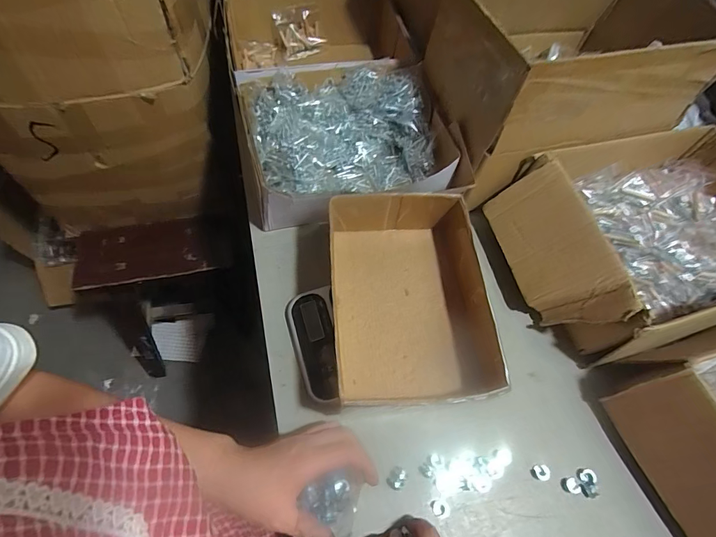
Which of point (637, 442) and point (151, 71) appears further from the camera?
point (151, 71)

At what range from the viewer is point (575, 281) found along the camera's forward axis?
0.472 meters

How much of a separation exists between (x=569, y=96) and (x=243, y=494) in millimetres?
548

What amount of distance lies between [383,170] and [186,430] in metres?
0.448

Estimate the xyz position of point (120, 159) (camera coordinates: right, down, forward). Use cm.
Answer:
(-45.4, -20.8, 73.7)

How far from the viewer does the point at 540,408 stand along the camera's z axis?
18.85 inches

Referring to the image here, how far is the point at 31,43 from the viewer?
533mm

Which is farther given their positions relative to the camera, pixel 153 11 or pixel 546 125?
pixel 153 11

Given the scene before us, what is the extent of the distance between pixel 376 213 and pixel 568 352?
315mm

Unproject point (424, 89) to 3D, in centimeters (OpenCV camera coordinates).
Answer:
(10.1, -27.3, 58.7)

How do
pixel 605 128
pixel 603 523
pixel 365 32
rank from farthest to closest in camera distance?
pixel 365 32 > pixel 605 128 > pixel 603 523

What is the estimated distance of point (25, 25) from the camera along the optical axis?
516 mm

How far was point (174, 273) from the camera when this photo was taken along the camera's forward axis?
2.845ft

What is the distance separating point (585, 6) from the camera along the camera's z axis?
0.602 m

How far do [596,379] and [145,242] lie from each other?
35.89 inches

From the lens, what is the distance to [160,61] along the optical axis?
0.610 metres

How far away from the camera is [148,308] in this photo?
3.821 ft

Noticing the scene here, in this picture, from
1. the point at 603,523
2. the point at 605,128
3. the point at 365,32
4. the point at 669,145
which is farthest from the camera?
the point at 365,32

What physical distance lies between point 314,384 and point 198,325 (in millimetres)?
996

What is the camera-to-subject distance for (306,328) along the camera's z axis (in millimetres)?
492

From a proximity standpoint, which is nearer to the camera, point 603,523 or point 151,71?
point 603,523

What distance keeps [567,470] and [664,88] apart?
482 millimetres

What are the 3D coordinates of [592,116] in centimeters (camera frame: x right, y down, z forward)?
(29.9, -19.4, 49.2)
